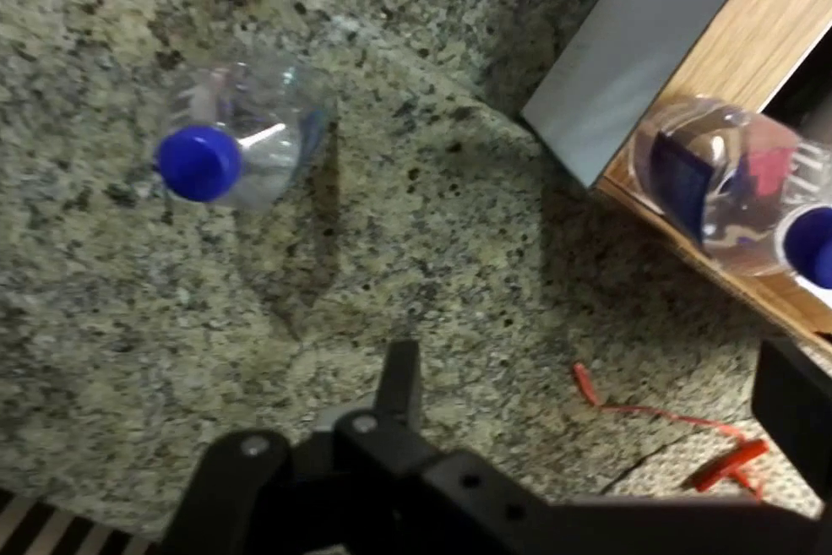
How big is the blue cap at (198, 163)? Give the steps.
Real size ~ 3.1 cm
Opposite edges: (198, 125), (198, 201)
Size in pixels = 201 - 125 = 76 px
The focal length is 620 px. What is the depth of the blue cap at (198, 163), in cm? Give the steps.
Depth = focal length * real size / size in pixels = 620 * 3.1 / 76 = 25.3 cm
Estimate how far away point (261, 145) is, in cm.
28.5
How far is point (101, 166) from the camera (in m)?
0.42
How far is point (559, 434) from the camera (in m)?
0.55
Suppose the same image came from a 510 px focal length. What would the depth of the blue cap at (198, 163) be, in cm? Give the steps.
Depth = focal length * real size / size in pixels = 510 * 3.1 / 76 = 20.8 cm
